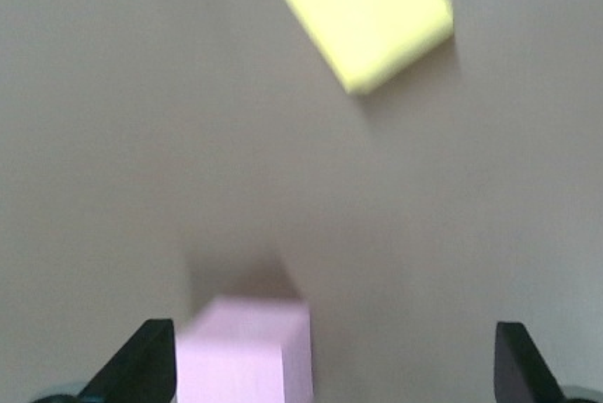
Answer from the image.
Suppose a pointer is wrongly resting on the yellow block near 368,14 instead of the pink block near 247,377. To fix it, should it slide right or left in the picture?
Left.

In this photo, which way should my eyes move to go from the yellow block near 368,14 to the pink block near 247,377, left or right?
Left.

